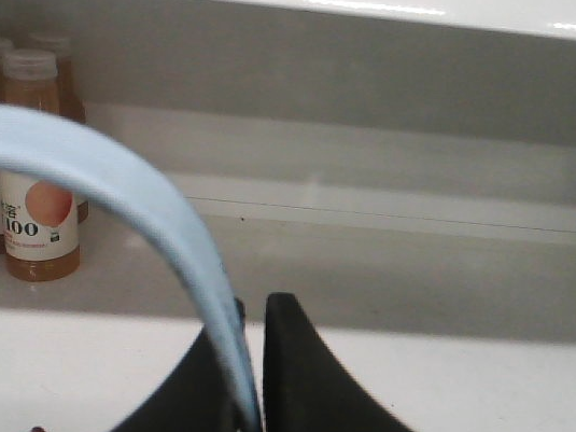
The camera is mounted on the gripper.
measured distance the spot at pixel [521, 100] to the basket at pixel [86, 159]: 616 millimeters
range the spot at pixel [393, 370] to the spot at pixel [343, 401]: 376 millimeters
distance camera to the basket at pixel [86, 159]: 81 millimeters
depth to the spot at pixel [325, 58]: 571 millimeters
